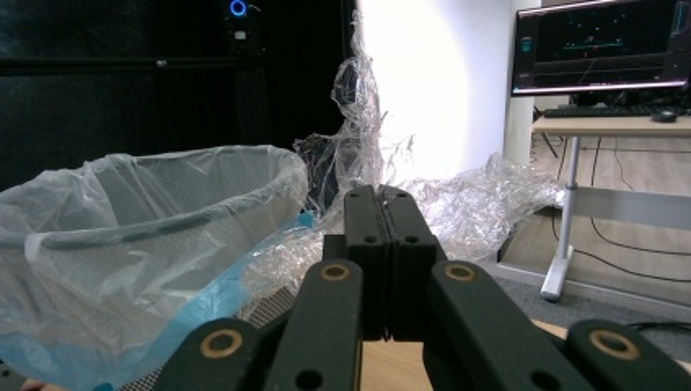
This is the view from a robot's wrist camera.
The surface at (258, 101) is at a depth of 1.60 m.
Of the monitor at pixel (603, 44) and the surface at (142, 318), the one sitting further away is the monitor at pixel (603, 44).
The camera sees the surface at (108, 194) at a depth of 0.35 m.
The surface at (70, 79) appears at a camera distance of 1.07 m.
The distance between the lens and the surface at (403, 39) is 1.69 m.
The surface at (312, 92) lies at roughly 1.59 m from the camera.
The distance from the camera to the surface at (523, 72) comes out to 1.55 m.
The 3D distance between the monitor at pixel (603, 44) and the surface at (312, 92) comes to 1.20 m.
